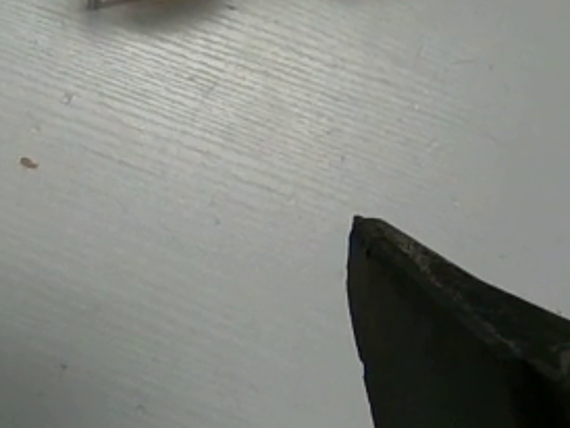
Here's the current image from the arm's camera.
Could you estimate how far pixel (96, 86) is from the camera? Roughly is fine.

31 cm

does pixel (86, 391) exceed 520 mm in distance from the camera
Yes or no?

no

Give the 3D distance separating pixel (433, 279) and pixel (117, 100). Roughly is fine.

22 cm

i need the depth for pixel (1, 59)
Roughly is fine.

30 cm

